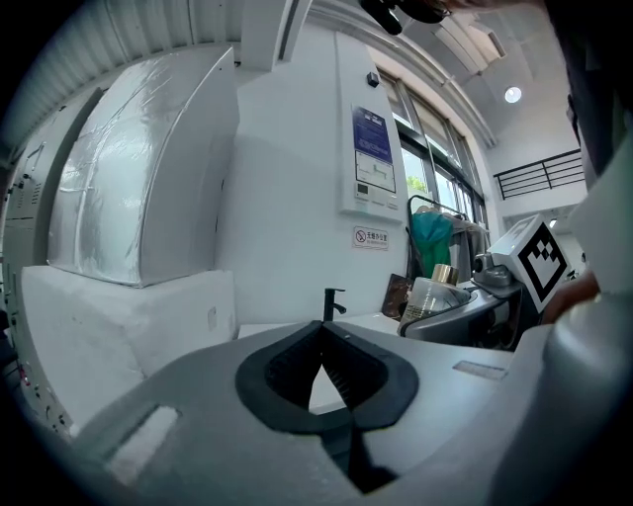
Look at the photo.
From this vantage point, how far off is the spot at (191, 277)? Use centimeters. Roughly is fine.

The spot at (191, 277) sits about 29 centimeters away.

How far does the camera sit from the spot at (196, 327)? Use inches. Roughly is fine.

9 inches.

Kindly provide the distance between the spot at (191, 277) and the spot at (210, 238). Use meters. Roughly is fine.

approx 0.18 meters

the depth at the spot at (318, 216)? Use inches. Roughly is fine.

27 inches.

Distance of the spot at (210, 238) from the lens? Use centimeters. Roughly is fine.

Close to 43 centimeters.

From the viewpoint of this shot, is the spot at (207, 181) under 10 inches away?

Nope.

